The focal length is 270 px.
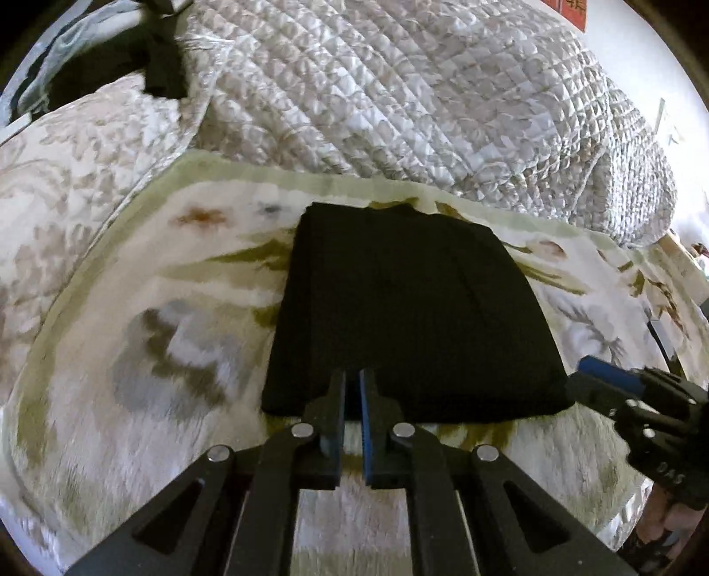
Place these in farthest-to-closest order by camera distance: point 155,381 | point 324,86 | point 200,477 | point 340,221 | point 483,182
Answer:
point 483,182 → point 324,86 → point 340,221 → point 155,381 → point 200,477

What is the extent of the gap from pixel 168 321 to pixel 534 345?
25.9 cm

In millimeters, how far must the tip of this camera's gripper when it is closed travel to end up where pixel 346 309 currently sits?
47

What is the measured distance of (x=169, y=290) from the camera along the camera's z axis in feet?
0.564

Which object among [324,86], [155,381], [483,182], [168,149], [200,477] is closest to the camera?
[200,477]

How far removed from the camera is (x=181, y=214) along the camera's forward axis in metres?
0.233

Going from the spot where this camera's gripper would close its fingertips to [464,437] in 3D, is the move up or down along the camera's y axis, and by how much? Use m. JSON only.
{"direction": "down", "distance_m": 0.045}

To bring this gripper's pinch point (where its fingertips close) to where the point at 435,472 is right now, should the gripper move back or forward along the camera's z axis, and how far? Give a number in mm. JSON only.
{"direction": "back", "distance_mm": 71}

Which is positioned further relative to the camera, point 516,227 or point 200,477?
point 516,227

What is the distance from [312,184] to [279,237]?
14.5 centimetres

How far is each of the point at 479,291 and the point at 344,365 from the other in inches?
4.85

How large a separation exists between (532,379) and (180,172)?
1.423 feet

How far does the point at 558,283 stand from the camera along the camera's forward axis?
28.4 centimetres

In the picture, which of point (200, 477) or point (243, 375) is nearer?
point (200, 477)

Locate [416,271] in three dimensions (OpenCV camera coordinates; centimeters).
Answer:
(4.9, -2.4, 19.6)

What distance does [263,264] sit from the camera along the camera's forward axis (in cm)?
21.8

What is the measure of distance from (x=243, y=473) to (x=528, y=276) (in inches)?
13.34

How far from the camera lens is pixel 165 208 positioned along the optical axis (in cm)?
23.1

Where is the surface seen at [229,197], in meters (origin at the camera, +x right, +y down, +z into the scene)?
(-0.140, -0.125, 0.279)

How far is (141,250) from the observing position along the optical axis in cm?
18.6

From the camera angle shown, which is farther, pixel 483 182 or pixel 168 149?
pixel 483 182

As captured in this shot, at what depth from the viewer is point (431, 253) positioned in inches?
8.38

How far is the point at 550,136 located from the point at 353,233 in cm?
45.2

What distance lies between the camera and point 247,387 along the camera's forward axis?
0.473 feet

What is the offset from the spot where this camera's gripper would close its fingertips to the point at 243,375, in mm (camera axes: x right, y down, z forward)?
(-63, 7, 18)

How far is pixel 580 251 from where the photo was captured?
356 millimetres

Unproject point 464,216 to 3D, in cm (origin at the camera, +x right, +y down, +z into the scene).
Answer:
(16.3, -12.6, 35.0)
